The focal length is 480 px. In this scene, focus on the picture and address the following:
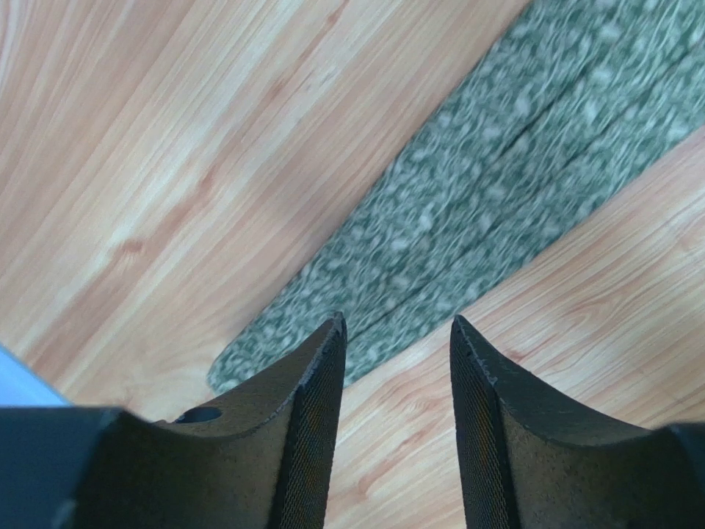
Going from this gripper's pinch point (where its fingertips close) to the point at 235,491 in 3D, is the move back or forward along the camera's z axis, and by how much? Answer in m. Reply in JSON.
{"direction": "back", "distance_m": 0.094}

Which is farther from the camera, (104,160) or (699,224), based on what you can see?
(104,160)

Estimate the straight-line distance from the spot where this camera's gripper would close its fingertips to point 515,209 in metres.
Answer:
0.089

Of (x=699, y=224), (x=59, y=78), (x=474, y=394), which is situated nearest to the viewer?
(x=474, y=394)

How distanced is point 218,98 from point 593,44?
15.8 cm

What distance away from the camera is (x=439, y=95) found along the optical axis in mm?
194

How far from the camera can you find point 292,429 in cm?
7.6

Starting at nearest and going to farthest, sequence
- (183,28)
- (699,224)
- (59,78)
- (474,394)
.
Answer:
(474,394), (699,224), (183,28), (59,78)

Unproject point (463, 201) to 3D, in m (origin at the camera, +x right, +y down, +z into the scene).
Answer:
(0.049, -0.027, 0.205)

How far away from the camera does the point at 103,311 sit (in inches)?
10.68

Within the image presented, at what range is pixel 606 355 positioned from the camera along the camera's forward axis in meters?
0.211

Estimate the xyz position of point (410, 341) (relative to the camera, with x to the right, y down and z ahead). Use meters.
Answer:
(0.029, 0.038, 0.233)

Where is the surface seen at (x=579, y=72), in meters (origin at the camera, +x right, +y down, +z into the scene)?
(0.089, -0.075, 0.179)

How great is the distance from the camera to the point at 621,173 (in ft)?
0.610

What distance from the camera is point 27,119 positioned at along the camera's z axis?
0.802ft

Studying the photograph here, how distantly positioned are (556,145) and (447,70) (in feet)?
0.177

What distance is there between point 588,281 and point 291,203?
0.139 metres

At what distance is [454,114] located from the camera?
19.5 cm

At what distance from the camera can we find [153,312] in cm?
26.4

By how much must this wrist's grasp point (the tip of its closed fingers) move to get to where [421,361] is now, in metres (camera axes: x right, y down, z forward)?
(0.020, 0.028, 0.087)

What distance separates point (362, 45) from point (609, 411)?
202 millimetres

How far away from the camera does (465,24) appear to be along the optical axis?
0.603 ft

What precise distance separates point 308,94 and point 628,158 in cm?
13.6

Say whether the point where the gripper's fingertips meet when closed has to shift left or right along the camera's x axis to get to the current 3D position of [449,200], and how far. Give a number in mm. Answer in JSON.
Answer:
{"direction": "right", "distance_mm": 29}

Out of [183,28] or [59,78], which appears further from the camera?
[59,78]

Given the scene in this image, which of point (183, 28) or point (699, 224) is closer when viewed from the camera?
point (699, 224)

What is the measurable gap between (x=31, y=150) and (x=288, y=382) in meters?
0.227
